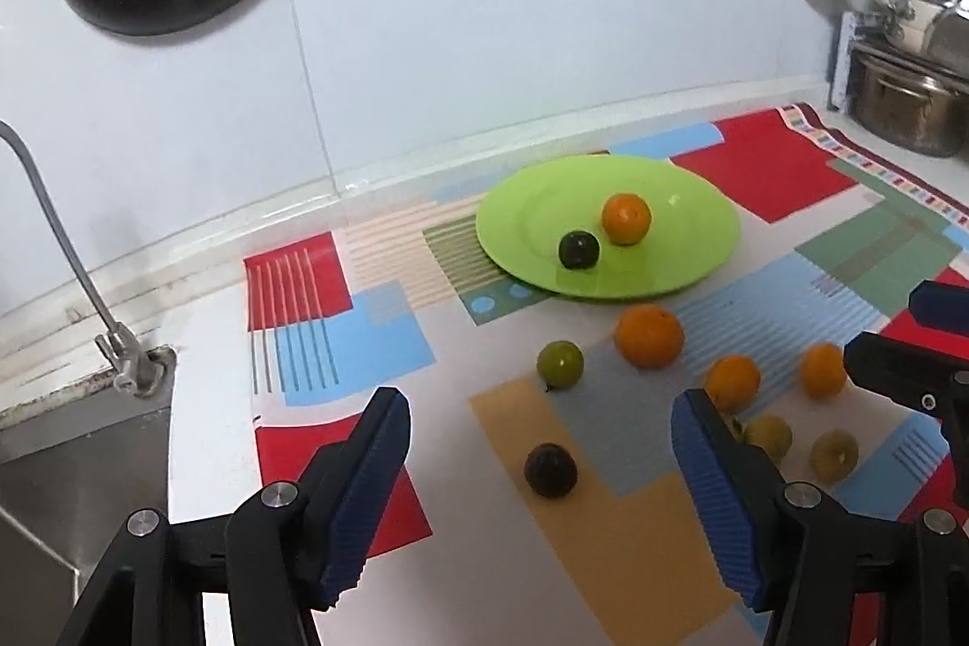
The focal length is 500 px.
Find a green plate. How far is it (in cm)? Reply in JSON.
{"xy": [544, 202], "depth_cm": 45.2}
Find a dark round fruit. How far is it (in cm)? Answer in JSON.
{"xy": [548, 471], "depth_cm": 22.6}
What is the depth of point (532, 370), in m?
0.306
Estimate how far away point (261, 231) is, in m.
0.391
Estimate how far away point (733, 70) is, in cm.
56.5
